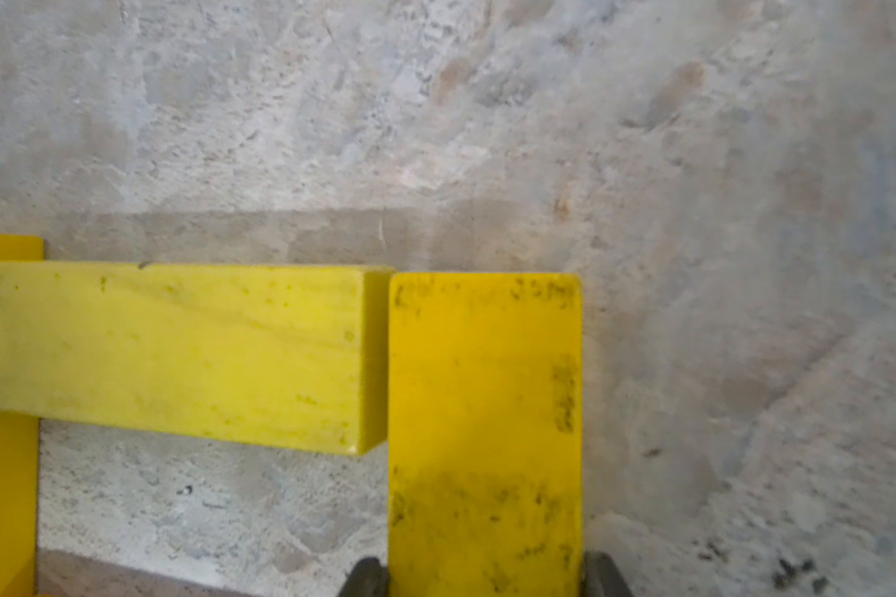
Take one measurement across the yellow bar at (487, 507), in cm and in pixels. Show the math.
Actual size ≈ 2.8 cm
Opposite edges: (389, 507), (582, 507)
Size in pixels = 582 - 389 = 193 px
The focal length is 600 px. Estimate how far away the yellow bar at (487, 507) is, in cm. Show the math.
Distance from the camera = focal length × actual size / size in pixels = 600 × 2.8 / 193 = 8.7 cm
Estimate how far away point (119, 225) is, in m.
0.14
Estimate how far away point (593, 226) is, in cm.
10.6
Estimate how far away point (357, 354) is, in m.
0.10
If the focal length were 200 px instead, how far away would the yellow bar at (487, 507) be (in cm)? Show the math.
Distance from the camera = focal length × actual size / size in pixels = 200 × 2.8 / 193 = 2.9 cm
